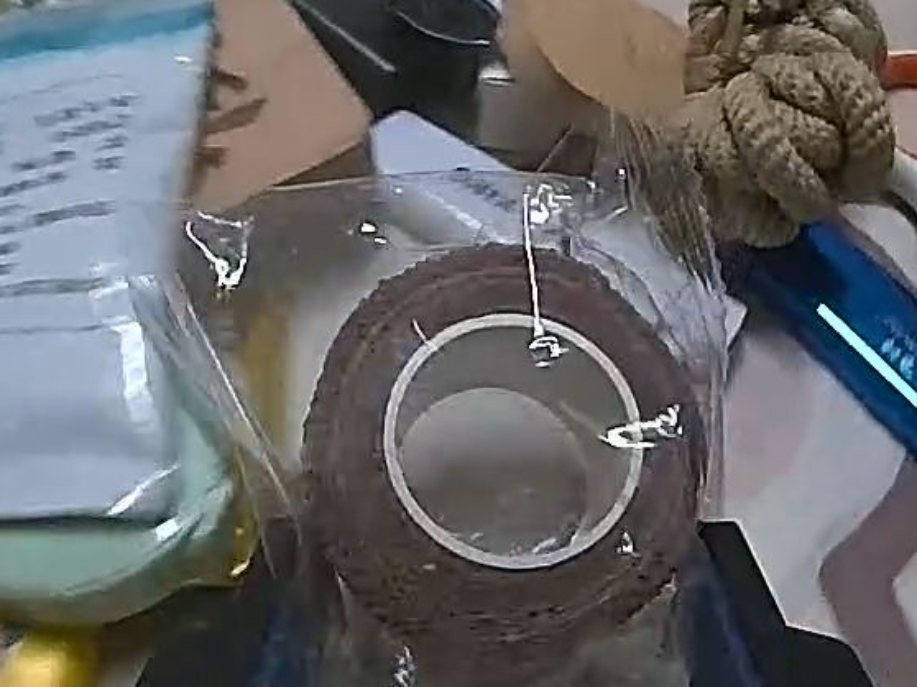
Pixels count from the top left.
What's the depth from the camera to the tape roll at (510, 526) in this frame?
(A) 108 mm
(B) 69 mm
(A) 108 mm
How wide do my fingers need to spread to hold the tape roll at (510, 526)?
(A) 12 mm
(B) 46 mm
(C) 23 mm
(B) 46 mm
